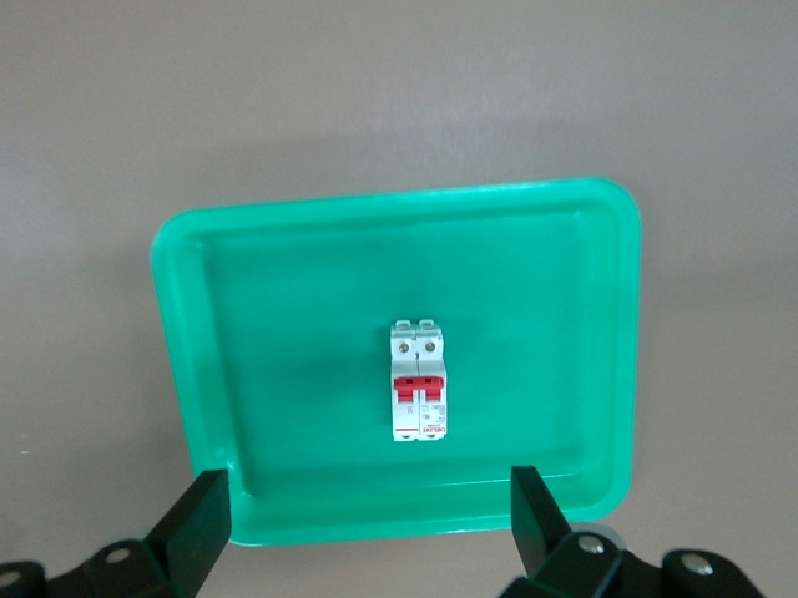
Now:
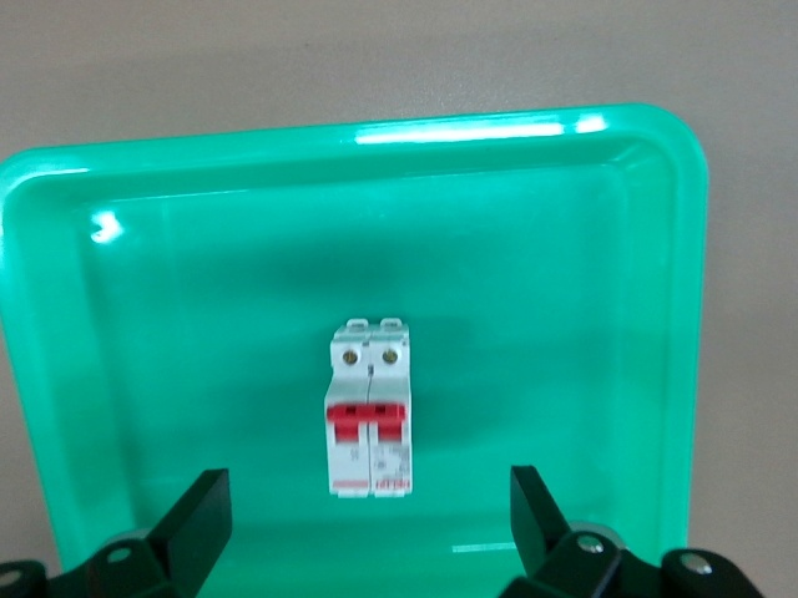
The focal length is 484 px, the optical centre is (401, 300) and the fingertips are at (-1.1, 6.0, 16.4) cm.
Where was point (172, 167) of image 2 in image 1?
[281, 222]
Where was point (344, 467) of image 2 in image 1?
[403, 418]
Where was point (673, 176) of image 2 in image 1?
[618, 225]
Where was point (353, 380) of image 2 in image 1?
[406, 362]
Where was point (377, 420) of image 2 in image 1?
[425, 388]
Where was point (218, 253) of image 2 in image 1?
[305, 275]
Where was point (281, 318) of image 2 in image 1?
[349, 319]
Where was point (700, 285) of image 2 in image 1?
[636, 297]
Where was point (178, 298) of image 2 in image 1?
[277, 306]
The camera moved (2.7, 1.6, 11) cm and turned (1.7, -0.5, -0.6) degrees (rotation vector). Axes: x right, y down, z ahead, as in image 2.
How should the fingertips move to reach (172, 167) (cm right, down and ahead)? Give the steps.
Match in image 1: (281, 222)
Lens distortion: small
Without the rotation = (281, 222) rotated by (-1.7, 0.5, 0.6) degrees = (287, 236)
Parallax in x = 287 - 172 = 115 px
Pixels from centre = 287 - 401 = -114 px
Depth = (focal length · move right - pixels from centre · move ahead) / parallax = (484 · 2.7 - (-114) · 11) / 115 = (1306.8 - (-1254)) / 115 = 2560.8 / 115 = 22.3 cm
Right of the camera ≈ -10.7 cm
Down from the camera ≈ -6.2 cm
Offset = (right, down, depth) - fingertips = (-10.7, -6.2, 22.3) - (-1.1, 6.0, 16.4) = (-9.6, -12.2, 5.9) cm
Between the fingers? no
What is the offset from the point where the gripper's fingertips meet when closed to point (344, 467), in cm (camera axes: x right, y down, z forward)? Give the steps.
Match in image 1: (403, 418)
Lens distortion: small
Without the rotation = (403, 418) rotated by (-1.7, 0.5, 0.6) degrees = (406, 433)
Parallax in x = 406 - 344 = 62 px
Pixels from centre = 406 - 401 = 5 px
Depth = (focal length · move right - pixels from centre · move ahead) / parallax = (484 · 2.7 - 5 · 11) / 62 = (1306.8 - 55) / 62 = 1251.8 / 62 = 20.2 cm
Right of the camera = (x - centre x) · depth / focal length = (344 - 401) · 20.2 / 484 = -2.4 cm
Down from the camera = (y - centre y) · depth / focal length = (467 - 300) · 20.2 / 484 = 7.0 cm
Offset = (right, down, depth) - fingertips = (-2.4, 7.0, 20.2) - (-1.1, 6.0, 16.4) = (-1.3, 1.0, 3.8) cm
Between the fingers? no
